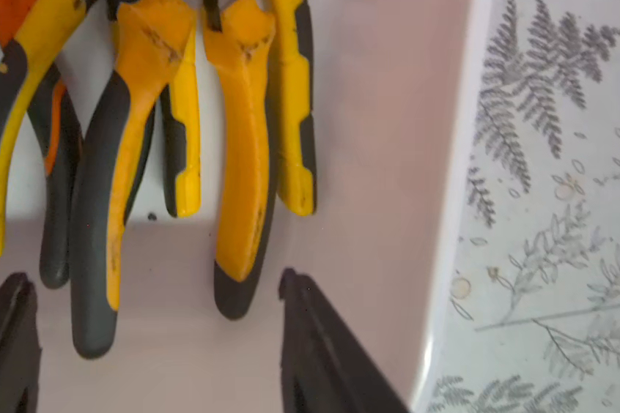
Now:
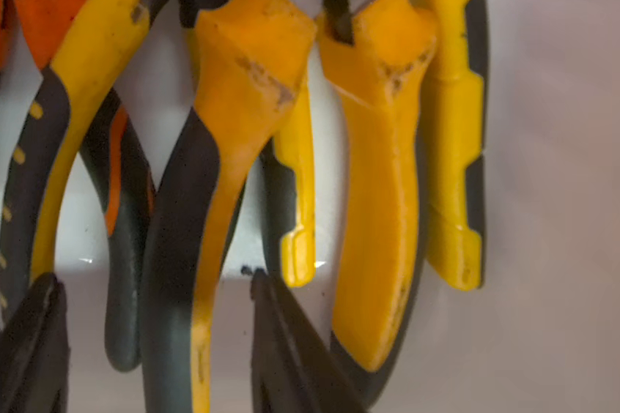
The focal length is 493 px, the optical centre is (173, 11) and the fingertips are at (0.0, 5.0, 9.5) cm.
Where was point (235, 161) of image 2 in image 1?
[141, 100]
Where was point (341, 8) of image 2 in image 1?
[213, 7]
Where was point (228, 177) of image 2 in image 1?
[136, 111]
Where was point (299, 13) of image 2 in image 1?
[184, 3]
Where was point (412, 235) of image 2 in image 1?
[265, 170]
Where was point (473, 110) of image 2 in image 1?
[303, 82]
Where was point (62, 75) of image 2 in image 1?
[22, 42]
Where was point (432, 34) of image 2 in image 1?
[272, 25]
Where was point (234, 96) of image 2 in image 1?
[140, 54]
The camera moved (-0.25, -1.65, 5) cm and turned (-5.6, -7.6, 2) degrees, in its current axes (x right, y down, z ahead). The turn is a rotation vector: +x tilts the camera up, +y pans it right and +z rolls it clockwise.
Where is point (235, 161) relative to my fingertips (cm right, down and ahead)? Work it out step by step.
Same point in image 1: (141, 100)
Lens distortion: small
With the camera's turn undone = (141, 100) rotated by (5.6, 7.6, -2) degrees = (209, 51)
Shift in y = 51 - 161 = -110 px
Pixels from centre = 51 - 11 = 40 px
Depth = (focal length × move down - pixels from centre × move ahead) / shift = (493 × (-1.65) - 40 × 5) / (-110) = (-813.45 - 200) / (-110) = -1013.45 / (-110) = 9.2 cm
Right of the camera ≈ 1.2 cm
Down from the camera ≈ 2.6 cm
Offset = (right, down, depth) - fingertips = (1.2, 2.6, 9.2) - (0.0, 5.0, 9.5) = (1.2, -2.4, -0.3) cm
Between the fingers? no
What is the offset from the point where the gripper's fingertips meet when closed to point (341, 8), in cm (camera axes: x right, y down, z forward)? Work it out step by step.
Same point in image 1: (213, 7)
Lens distortion: small
With the camera's turn undone = (213, 7) rotated by (5.6, 7.6, -2) degrees = (279, -45)
Shift in x = 279 - 341 = -62 px
Pixels from centre = 279 - 173 = 106 px
Depth = (focal length × move right - pixels from centre × move ahead) / shift = (493 × (-0.25) - 106 × 5) / (-62) = (-123.25 - 530) / (-62) = -653.25 / (-62) = 10.5 cm
Right of the camera = (x - centre x) × depth / focal length = (341 - 173) × 10.5 / 493 = 3.6 cm
Down from the camera = (y - centre y) × depth / focal length = (8 - 11) × 10.5 / 493 = -0.1 cm
Offset = (right, down, depth) - fingertips = (3.6, -0.1, 10.5) - (0.0, 5.0, 9.5) = (3.6, -5.1, 1.0) cm
Between the fingers? no
